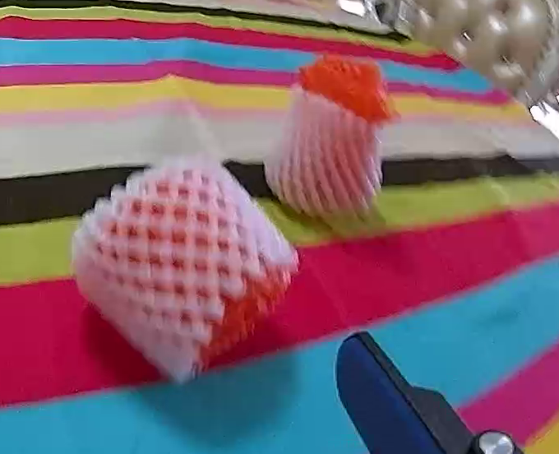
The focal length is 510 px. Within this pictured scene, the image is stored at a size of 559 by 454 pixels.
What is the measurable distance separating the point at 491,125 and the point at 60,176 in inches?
22.76

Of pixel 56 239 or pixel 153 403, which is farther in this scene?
pixel 56 239

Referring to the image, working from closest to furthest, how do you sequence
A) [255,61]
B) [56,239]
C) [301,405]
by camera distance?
1. [301,405]
2. [56,239]
3. [255,61]

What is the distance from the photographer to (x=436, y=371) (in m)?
0.263

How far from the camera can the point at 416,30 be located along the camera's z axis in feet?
4.359

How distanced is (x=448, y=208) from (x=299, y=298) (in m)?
0.203

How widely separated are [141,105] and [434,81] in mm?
498

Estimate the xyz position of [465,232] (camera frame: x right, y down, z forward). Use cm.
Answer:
(15.3, 0.6, 39.2)

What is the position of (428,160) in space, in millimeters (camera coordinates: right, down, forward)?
(149, -61, 479)

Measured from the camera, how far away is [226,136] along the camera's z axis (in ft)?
1.267

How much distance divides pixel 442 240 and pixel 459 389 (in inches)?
5.40

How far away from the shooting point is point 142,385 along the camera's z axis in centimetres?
19.8

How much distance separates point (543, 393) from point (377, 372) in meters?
0.240

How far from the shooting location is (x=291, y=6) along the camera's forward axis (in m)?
0.826

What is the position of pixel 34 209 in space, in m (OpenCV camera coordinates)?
(-0.134, -0.009, 0.256)

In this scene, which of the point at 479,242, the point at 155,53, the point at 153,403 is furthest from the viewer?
the point at 155,53

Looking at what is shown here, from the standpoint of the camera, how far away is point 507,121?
2.300 feet

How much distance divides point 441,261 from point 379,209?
61 millimetres

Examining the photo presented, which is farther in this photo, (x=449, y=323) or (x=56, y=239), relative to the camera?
(x=449, y=323)

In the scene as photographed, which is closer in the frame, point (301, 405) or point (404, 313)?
point (301, 405)

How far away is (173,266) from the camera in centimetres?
17.9

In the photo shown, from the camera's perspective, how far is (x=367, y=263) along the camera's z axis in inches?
12.51

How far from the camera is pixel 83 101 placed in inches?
14.28
